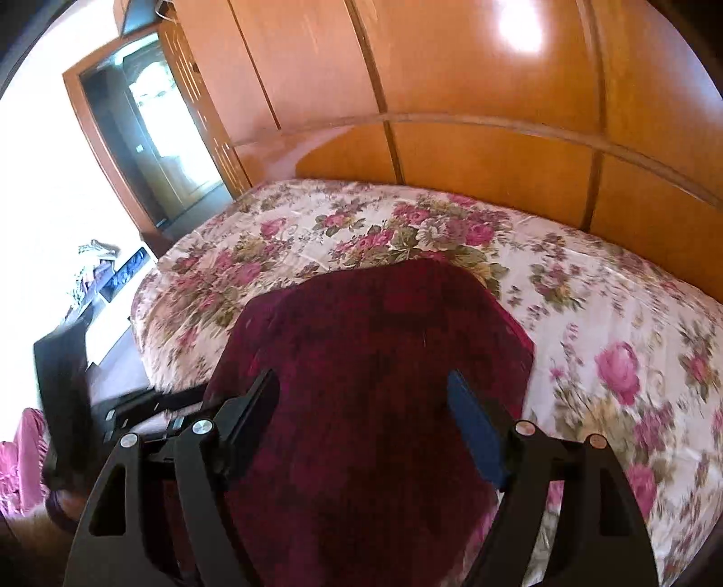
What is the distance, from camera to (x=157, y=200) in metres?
2.04

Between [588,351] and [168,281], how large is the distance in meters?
0.66

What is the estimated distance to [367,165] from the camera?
56.5cm

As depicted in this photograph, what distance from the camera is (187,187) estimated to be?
2.07 meters

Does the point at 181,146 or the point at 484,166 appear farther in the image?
the point at 181,146

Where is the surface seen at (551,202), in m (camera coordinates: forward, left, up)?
(0.356, -0.317, 0.162)

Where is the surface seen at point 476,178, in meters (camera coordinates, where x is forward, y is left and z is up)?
(0.430, -0.206, 0.218)

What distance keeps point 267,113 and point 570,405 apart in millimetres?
867

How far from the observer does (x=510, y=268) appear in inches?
11.26

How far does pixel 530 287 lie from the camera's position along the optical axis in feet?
0.86

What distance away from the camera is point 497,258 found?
11.87 inches

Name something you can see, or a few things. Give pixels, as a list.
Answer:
- quilted floral bedspread (610,325)

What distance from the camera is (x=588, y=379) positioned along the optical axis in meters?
0.18

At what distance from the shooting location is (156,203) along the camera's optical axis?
202.6cm

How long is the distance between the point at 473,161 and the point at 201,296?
51.3 centimetres

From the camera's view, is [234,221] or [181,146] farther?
[181,146]

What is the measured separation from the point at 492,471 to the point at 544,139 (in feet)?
1.50
